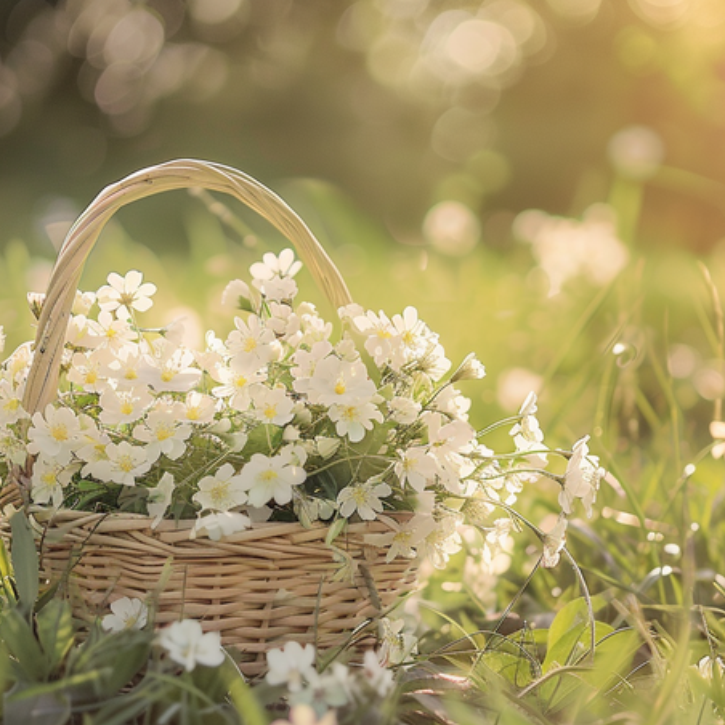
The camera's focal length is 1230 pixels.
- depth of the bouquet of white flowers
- Approx. 62.1 centimetres
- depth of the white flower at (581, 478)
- Approx. 64.4 centimetres
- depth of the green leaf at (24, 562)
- Approx. 60.6 centimetres
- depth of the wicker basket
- Approx. 62.0 centimetres
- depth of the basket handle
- Approx. 66.4 centimetres
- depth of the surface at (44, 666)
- Approx. 58.9 centimetres
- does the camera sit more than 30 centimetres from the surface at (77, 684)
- Yes
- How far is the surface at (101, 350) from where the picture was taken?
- Approx. 67.6 centimetres
